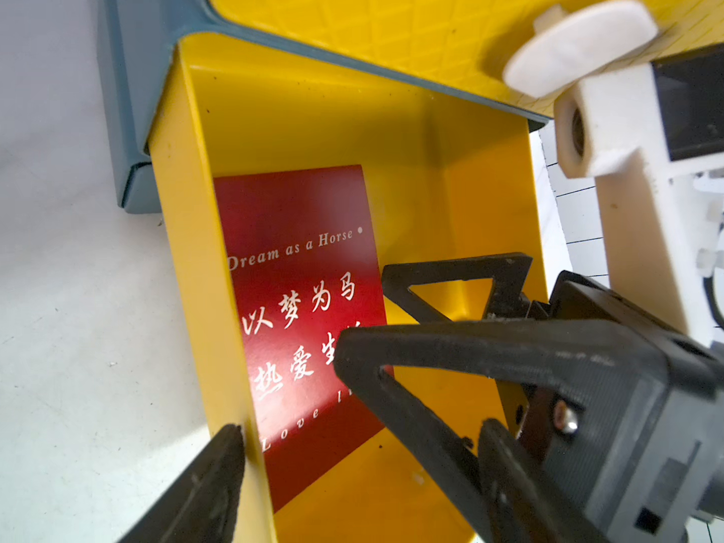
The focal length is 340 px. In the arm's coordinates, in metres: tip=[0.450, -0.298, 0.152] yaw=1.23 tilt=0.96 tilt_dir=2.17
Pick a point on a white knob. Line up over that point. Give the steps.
White knob: at (579, 45)
Spot straight below the gripper: (263, 404)
Gap right in the image ≈ 0.029 m
Gap up in the image ≈ 0.094 m
Image right, in the arm's axes = (cos(yaw), sin(yaw)) = (cos(1.23), sin(1.23)) = (0.334, 0.942)
Image up, in the arm's axes = (-sin(yaw), cos(yaw)) = (-0.942, 0.334)
Move = gap right × image right + gap up × image up = 0.029 × (0.334, 0.942) + 0.094 × (-0.942, 0.334) = (-0.079, 0.059) m
New position = tip + move = (0.450, -0.298) + (-0.079, 0.059) = (0.371, -0.239) m
Length of the move = √((-0.079)² + 0.059²) = 0.099 m
Lined up before the move (within 0.02 m)? 0.099 ≥ 0.02, so no
